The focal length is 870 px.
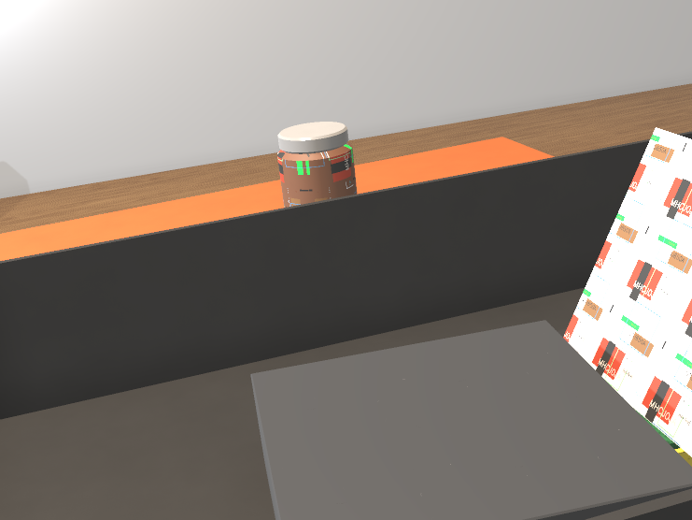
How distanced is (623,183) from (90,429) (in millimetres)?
458

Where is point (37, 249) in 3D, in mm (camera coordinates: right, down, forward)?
(-353, -12, 992)

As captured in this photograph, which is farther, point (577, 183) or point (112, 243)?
point (577, 183)

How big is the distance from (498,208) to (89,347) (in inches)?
13.00

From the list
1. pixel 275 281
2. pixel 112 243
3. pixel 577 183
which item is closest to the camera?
pixel 112 243

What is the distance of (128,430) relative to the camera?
59.7cm

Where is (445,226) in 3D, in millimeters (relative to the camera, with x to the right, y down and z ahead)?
(78, -26, 682)

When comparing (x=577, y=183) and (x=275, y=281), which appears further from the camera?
(x=577, y=183)

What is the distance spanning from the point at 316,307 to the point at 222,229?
9.8cm

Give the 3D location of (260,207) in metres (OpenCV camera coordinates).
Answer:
(-0.104, -0.064, 1.054)

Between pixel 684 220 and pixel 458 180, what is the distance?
8.31 inches

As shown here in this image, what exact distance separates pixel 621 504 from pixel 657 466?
0.031 m

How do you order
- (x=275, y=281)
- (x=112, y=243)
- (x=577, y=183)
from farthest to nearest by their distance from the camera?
(x=577, y=183) > (x=275, y=281) > (x=112, y=243)

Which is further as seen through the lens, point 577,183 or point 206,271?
point 577,183

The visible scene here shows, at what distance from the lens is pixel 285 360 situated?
2.198ft

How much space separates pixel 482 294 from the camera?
0.711 meters

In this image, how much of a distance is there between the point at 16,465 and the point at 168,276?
0.535 ft

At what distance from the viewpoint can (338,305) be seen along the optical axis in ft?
2.222

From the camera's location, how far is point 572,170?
0.698 metres

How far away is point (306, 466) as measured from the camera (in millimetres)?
423

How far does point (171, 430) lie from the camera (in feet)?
1.940

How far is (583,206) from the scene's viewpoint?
711 mm

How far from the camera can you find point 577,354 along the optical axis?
498mm
